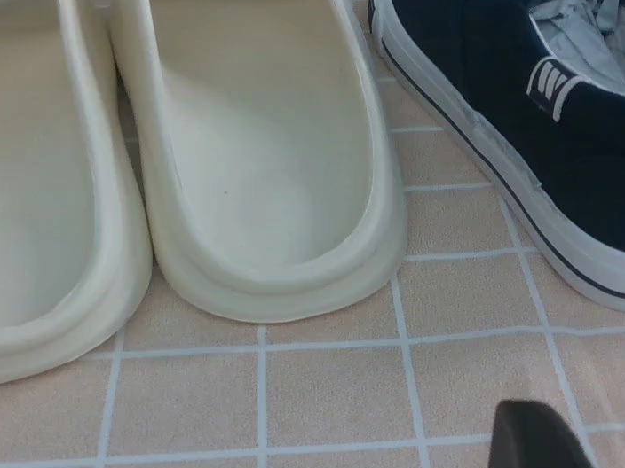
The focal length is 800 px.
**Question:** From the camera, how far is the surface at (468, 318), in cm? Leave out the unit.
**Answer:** 33.0

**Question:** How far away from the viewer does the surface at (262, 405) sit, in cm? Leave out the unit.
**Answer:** 30.1

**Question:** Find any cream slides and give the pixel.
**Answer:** (260, 113)

